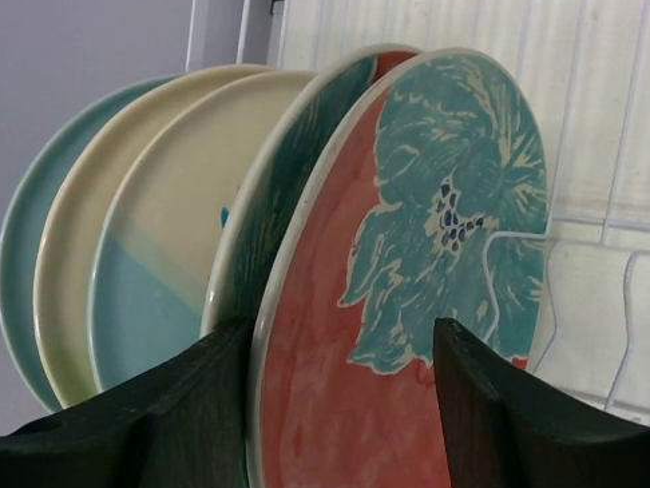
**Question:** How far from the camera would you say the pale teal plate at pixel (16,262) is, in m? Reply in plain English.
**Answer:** Relative to the camera, the pale teal plate at pixel (16,262) sits at a depth of 0.22 m.

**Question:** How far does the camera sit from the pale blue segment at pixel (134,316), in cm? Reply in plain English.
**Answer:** In this image, the depth of the pale blue segment at pixel (134,316) is roughly 20 cm.

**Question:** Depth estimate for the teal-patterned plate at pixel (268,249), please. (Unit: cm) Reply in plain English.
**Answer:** From where the picture was taken, the teal-patterned plate at pixel (268,249) is about 15 cm away.

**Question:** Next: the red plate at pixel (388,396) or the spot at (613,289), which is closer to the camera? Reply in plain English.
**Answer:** Depth-wise, of the red plate at pixel (388,396) and the spot at (613,289), the nearer is the red plate at pixel (388,396).

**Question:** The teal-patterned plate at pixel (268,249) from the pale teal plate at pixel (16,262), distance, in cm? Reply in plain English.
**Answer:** Going straight from the teal-patterned plate at pixel (268,249) to the pale teal plate at pixel (16,262) covers 14 cm.

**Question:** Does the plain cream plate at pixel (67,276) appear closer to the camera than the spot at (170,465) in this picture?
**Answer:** no

